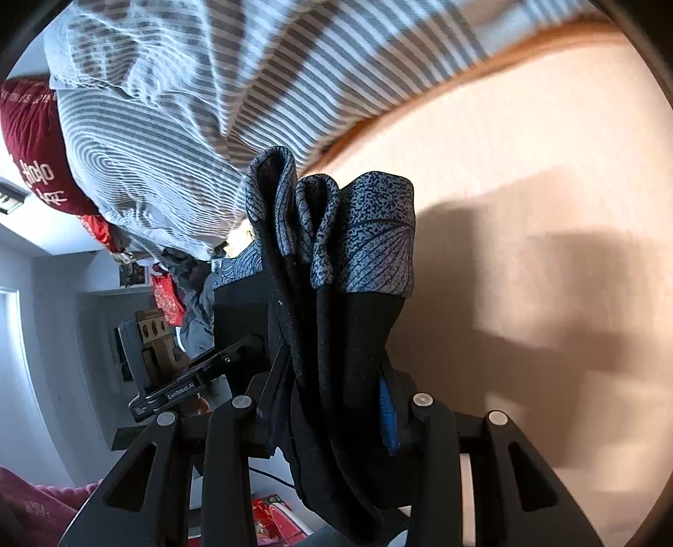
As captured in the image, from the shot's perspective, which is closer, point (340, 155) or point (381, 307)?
point (381, 307)

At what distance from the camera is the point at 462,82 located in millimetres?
153

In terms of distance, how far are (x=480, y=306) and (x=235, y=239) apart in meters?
0.59

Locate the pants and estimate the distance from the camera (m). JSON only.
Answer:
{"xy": [337, 274], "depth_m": 0.098}

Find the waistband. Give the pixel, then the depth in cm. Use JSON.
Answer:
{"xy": [370, 236], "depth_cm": 9.8}

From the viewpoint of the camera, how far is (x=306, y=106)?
0.698 feet

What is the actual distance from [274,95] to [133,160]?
0.35 metres

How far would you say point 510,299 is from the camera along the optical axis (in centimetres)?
14.2

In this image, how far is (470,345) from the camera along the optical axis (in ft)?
0.55

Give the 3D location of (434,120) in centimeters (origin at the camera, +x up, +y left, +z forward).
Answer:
(15.0, -9.3, 18.8)

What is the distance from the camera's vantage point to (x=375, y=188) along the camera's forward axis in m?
0.10

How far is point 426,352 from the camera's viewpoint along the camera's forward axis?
7.85 inches

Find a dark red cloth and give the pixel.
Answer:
[30, 139]

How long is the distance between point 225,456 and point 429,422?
2.31 inches

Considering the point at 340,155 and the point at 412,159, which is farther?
the point at 340,155

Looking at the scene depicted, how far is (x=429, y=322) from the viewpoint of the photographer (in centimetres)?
19.9

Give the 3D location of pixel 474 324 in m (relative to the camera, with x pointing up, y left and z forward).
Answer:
(-0.027, -0.102, 0.164)

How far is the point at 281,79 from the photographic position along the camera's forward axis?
181mm

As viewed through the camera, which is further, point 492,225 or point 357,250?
point 492,225

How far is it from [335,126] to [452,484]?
11.43 inches
